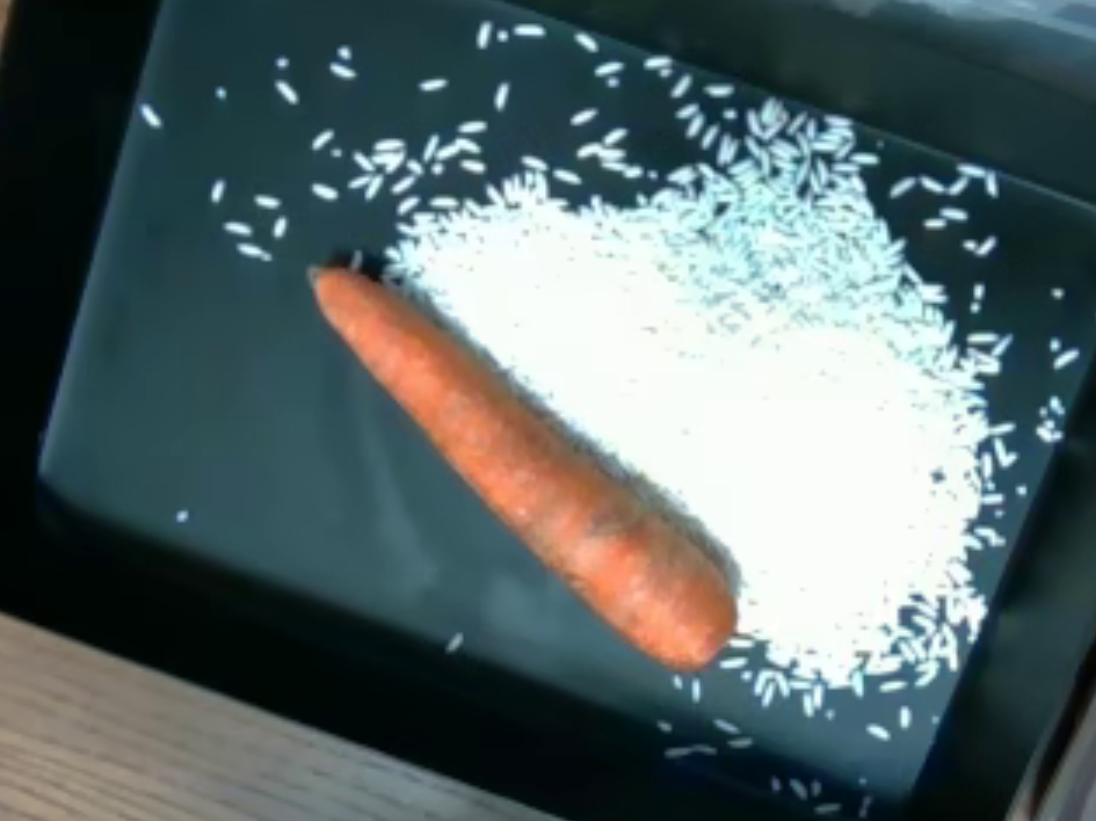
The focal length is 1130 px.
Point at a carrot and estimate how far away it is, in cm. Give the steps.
Location: (634, 565)
Endpoints: (314, 279), (722, 646)
Span in the image = sqrt((722 - 314)^2 + (646 - 279)^2) = 549 px
Actual span: about 13.6 cm
Distance = focal length * actual span / span in the image = 1130 * 13.6 / 549 = 28.0 cm
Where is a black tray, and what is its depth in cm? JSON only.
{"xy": [140, 589], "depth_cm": 30.3}
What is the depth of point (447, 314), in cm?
28.6
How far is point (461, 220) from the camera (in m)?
0.283
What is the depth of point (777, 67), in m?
0.265
